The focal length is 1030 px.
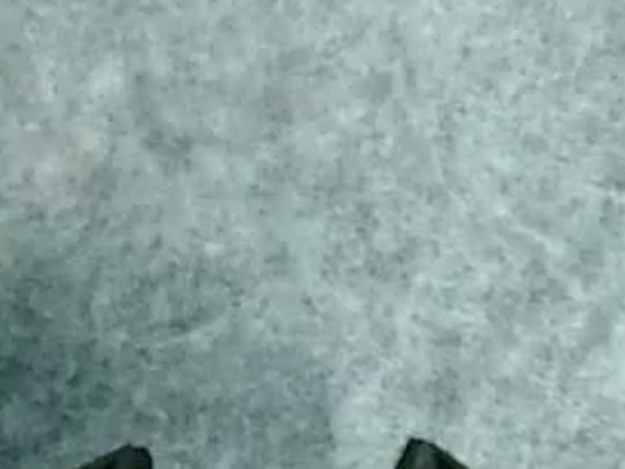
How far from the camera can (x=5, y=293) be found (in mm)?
132

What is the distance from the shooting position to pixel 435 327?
0.146 meters

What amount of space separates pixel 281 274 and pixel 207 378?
0.057 ft

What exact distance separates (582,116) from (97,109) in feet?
0.230

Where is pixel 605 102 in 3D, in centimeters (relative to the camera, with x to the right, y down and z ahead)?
(4.3, -1.9, 15.7)

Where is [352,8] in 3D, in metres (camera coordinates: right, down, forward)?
(0.006, -0.032, 0.149)

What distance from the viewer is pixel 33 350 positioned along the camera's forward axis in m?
0.132

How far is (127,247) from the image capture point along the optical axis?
0.450 ft

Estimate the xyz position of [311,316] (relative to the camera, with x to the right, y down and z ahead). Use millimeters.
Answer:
(0, 11, 142)

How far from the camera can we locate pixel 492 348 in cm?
14.7

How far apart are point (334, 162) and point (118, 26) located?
3.5 cm

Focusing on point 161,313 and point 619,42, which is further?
point 619,42

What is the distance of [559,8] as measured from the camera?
0.157 m

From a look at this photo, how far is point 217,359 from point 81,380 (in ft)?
0.060

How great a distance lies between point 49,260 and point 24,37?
30mm

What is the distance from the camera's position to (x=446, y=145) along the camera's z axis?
15.0cm

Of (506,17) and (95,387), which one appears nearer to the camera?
(95,387)

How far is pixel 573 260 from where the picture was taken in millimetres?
152

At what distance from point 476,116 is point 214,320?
0.158ft

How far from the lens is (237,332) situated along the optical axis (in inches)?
5.48

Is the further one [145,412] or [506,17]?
[506,17]
